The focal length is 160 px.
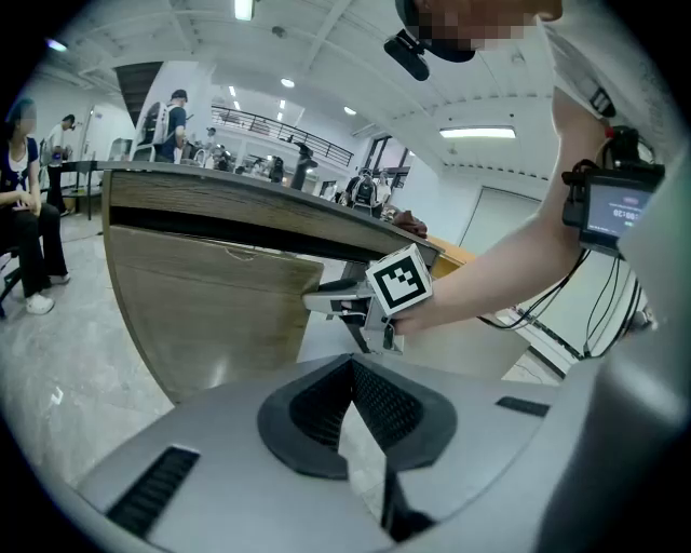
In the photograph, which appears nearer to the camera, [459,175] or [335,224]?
[335,224]

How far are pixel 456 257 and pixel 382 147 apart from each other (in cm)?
523.2

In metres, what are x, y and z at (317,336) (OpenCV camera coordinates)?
(-0.136, 0.280, 0.705)

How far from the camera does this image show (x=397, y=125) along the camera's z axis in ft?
8.329

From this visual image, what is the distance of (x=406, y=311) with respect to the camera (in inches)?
8.61

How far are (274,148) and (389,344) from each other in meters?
7.271

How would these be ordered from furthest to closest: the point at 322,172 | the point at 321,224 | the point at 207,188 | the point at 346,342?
the point at 322,172 → the point at 346,342 → the point at 321,224 → the point at 207,188

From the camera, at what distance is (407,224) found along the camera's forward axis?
0.447 meters

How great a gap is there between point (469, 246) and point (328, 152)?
247.17 inches

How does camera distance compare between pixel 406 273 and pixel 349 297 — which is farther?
pixel 349 297

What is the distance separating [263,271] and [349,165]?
7862 mm

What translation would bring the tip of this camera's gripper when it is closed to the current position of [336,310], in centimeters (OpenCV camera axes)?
(-2.5, 0.0, 13.0)

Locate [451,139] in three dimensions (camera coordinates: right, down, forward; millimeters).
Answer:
(2027, -2641, 2323)

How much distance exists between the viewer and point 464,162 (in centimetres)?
292.6

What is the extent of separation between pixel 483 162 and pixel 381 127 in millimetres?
2316

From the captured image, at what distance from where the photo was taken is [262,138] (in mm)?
4519

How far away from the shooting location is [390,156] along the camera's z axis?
5.144m

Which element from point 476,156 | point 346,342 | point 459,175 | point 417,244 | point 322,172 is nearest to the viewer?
point 417,244

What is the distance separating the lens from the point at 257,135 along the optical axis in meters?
4.364

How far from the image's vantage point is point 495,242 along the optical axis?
2.736 m

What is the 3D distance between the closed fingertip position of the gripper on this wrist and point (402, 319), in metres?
0.146

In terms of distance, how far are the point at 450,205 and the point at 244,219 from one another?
4528mm

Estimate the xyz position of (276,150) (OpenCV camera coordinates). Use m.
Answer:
(-2.667, -4.663, 4.979)

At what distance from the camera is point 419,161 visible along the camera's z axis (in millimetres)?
4138

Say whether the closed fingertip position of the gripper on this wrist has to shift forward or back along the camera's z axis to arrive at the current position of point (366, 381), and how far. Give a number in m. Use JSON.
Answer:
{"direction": "back", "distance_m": 0.024}

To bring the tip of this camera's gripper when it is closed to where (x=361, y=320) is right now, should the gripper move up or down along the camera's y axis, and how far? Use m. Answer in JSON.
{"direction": "down", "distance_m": 0.027}

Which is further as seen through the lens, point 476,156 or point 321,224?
point 476,156
